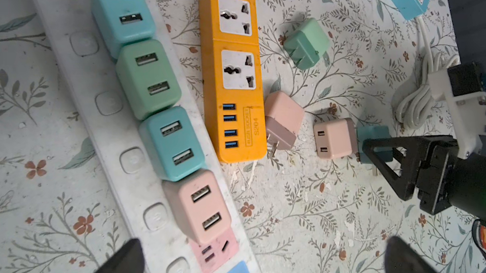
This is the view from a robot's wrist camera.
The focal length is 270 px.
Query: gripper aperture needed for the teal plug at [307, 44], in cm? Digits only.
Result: 5.0
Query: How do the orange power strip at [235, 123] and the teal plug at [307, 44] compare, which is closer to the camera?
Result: orange power strip
